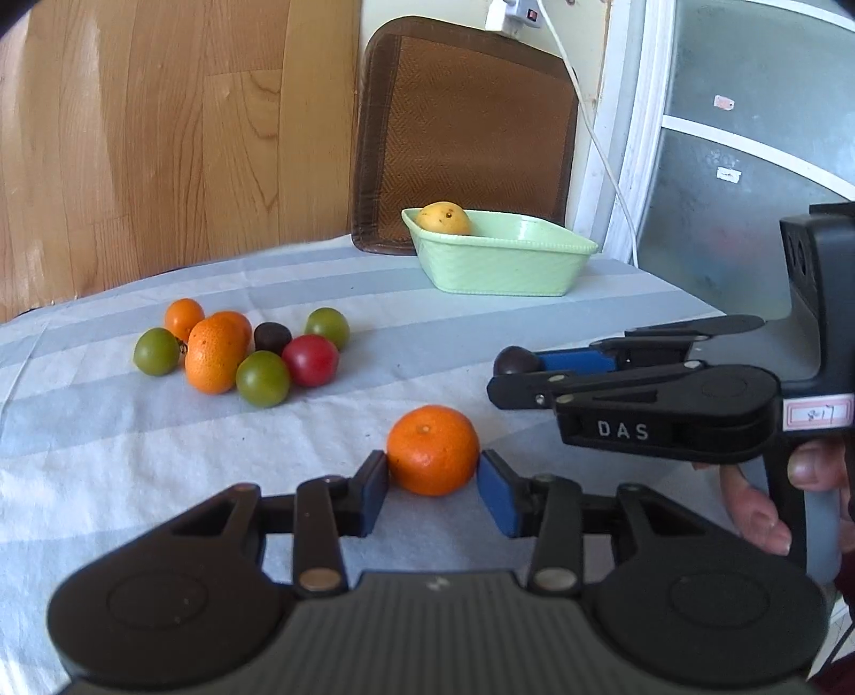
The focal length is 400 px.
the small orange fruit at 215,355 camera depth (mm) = 178
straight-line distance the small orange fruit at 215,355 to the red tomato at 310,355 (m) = 0.05
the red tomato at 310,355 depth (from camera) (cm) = 20
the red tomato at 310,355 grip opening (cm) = 3
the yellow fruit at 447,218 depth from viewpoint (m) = 0.40
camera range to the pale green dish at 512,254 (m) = 0.32
